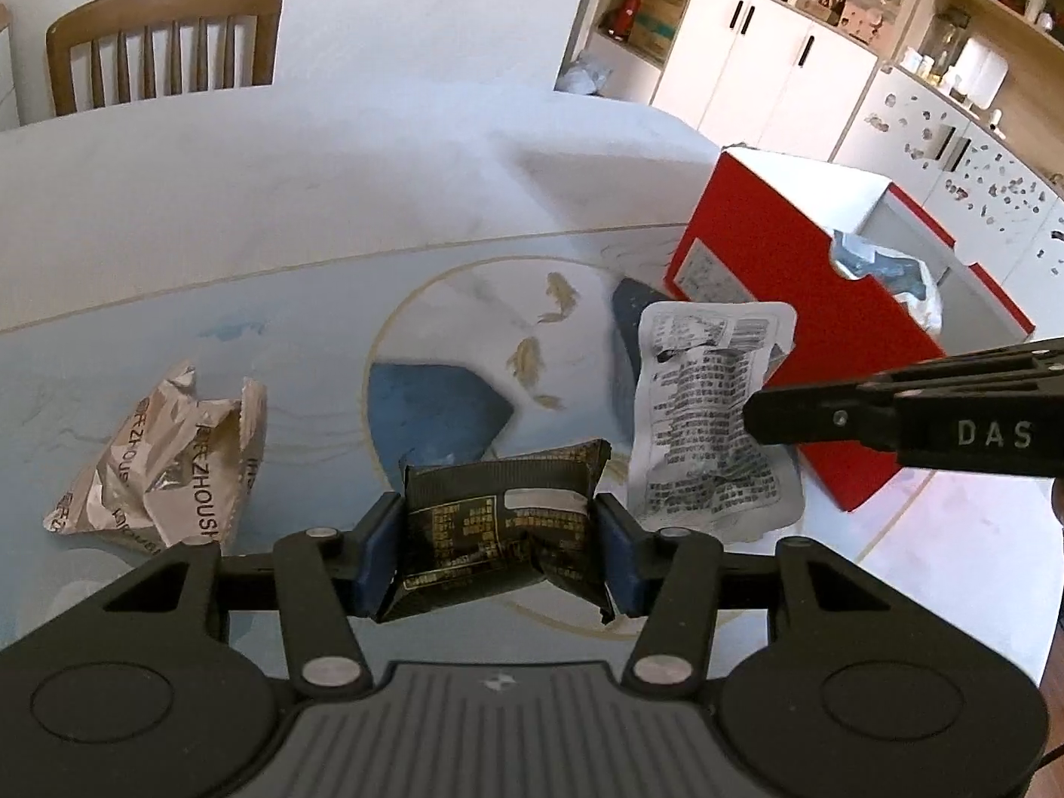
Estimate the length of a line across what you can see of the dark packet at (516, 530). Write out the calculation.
True span ≈ 4.5 cm
Opposite edges: (405, 530), (597, 531)
Apparent span = √((597 - 405)² + (531 - 530)²) = 192 px
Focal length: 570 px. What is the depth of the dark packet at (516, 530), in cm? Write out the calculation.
Distance = focal length · true span / apparent span = 570 · 4.5 / 192 = 13.4 cm
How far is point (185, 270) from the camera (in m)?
0.304
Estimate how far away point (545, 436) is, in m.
0.275
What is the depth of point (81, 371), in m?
0.231
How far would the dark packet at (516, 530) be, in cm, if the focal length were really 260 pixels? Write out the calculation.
Distance = focal length · true span / apparent span = 260 · 4.5 / 192 = 6.1 cm
